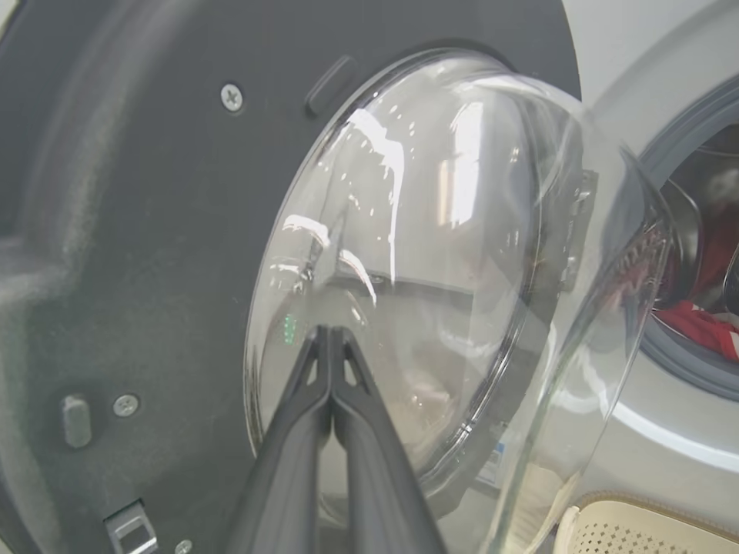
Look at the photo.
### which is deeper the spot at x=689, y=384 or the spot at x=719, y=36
The spot at x=689, y=384.

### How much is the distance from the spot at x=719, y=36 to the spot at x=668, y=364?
31.9 cm.

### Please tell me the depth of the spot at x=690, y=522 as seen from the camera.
45.3 cm.

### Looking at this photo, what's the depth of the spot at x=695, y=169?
38.0 cm.

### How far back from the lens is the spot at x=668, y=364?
44.0 cm.

